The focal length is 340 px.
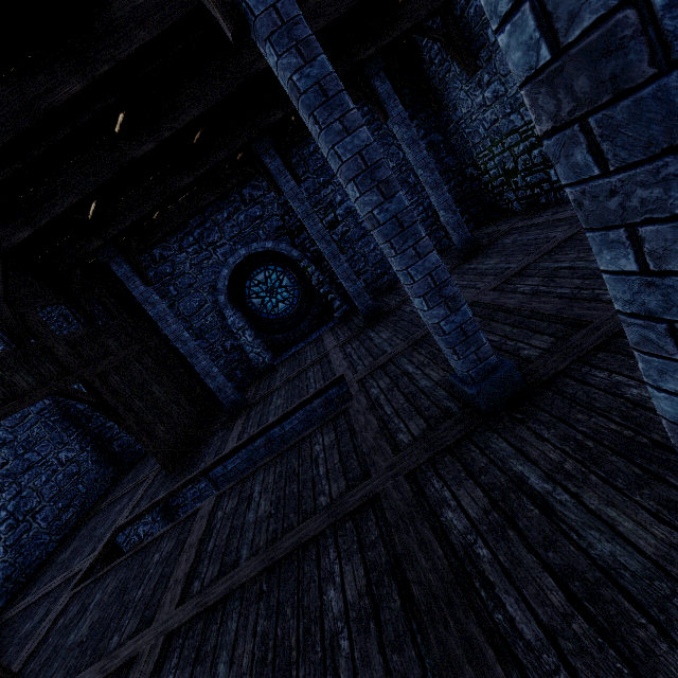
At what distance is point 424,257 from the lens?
315 centimetres

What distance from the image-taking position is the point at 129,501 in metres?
8.57

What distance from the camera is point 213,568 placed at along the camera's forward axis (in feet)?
13.4

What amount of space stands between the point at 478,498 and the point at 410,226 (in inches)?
94.5

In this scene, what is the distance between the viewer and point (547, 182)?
29.3 feet

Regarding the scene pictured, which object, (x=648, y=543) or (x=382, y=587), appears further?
(x=382, y=587)

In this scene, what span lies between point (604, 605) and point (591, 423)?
1.37m

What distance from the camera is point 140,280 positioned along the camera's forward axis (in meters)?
8.66

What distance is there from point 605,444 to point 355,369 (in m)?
4.85

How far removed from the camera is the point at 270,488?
4.92m

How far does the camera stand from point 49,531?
8992 millimetres

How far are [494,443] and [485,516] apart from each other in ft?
2.50

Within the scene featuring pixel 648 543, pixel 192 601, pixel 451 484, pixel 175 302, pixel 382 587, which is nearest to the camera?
pixel 648 543

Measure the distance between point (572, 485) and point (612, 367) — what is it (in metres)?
1.36

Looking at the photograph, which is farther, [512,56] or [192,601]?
[192,601]

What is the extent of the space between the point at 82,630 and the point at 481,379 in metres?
6.25

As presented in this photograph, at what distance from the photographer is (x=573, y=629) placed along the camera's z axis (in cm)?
178

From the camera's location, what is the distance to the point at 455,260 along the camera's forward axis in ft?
32.6

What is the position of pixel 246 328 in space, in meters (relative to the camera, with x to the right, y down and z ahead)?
(-3.23, -0.35, 11.81)

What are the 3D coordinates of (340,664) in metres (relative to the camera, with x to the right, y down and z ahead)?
(0.01, 2.22, 2.31)

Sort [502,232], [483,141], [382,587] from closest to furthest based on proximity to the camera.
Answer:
[382,587] → [502,232] → [483,141]

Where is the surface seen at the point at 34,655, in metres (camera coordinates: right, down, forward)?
(-4.36, 4.52, 4.85)

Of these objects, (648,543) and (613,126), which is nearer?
(613,126)
